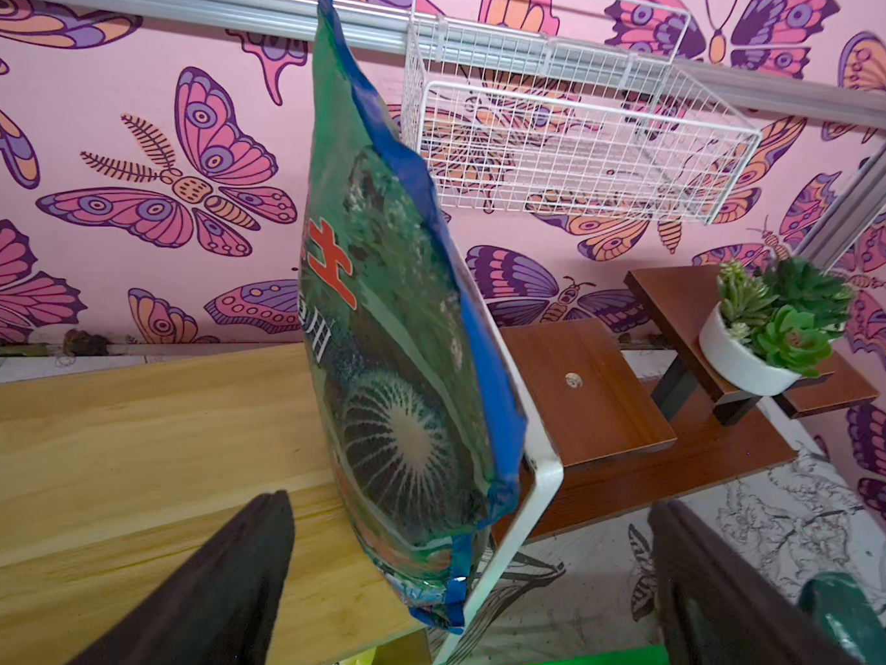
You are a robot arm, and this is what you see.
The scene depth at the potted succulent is 34 cm.
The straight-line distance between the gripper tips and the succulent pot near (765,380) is 35 cm.
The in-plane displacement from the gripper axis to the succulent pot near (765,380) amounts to 24 cm to the right and 14 cm down.
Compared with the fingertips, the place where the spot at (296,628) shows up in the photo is lower.
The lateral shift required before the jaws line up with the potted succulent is 23 cm to the right.
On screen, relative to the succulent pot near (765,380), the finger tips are lower.
